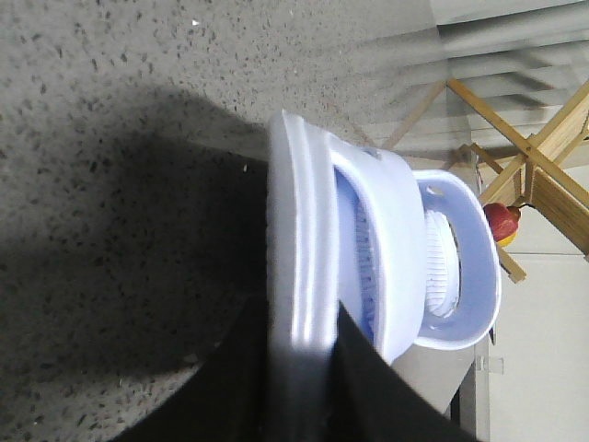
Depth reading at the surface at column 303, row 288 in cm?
9.1

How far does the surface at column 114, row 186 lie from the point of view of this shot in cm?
14.1

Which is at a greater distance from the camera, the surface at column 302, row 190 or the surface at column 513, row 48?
surface at column 513, row 48

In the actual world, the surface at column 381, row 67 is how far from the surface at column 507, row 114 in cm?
92.7

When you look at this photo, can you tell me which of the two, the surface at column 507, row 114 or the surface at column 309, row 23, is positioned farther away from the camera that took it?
surface at column 507, row 114

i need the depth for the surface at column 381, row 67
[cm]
43.3

